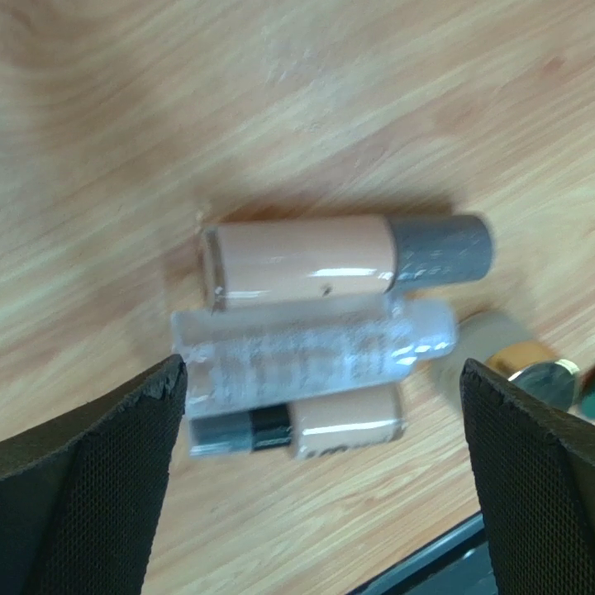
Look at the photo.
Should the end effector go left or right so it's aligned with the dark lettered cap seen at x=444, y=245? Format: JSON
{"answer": "right"}

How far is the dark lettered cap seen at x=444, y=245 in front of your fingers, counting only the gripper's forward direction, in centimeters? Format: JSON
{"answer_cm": 7.4}

